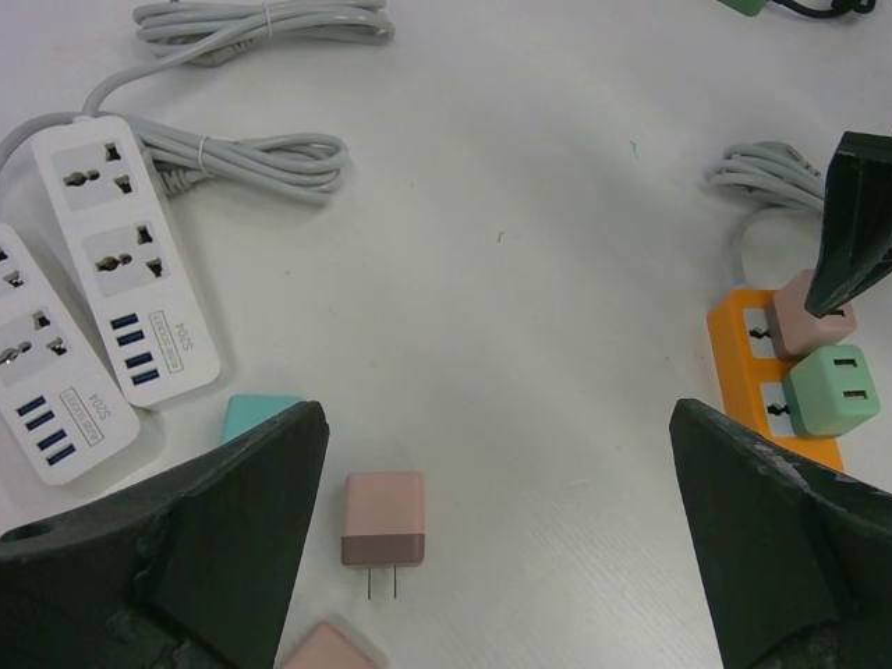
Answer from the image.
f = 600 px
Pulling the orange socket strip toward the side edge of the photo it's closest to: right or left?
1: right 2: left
1
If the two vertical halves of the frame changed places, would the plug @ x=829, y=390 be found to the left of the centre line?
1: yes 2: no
1
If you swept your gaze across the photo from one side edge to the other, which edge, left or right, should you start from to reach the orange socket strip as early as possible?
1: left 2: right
2
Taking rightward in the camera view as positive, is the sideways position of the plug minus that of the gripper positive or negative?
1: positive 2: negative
1
